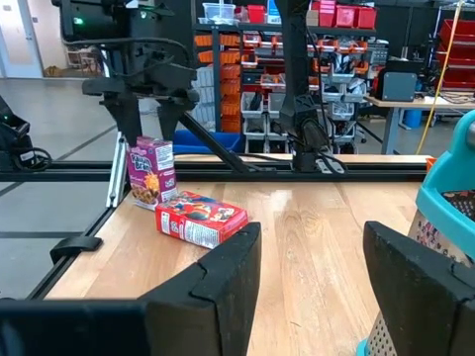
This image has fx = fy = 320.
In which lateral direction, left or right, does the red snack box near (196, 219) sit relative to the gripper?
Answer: left
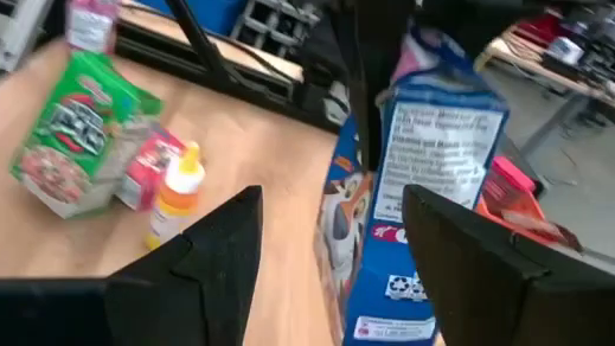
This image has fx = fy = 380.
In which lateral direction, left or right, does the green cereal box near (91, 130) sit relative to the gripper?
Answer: left
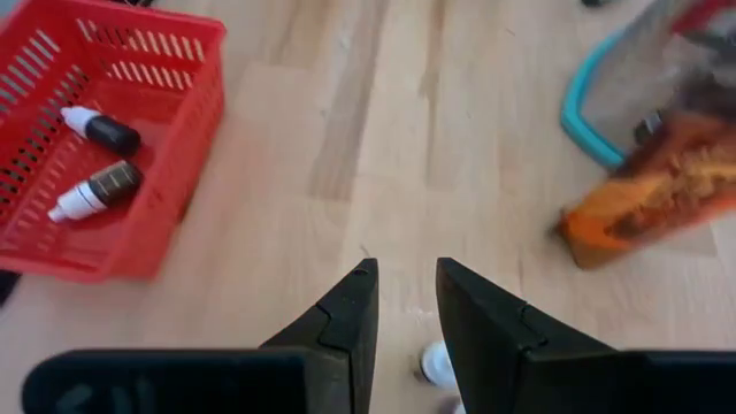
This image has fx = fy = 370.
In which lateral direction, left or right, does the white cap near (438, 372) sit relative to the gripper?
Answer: right
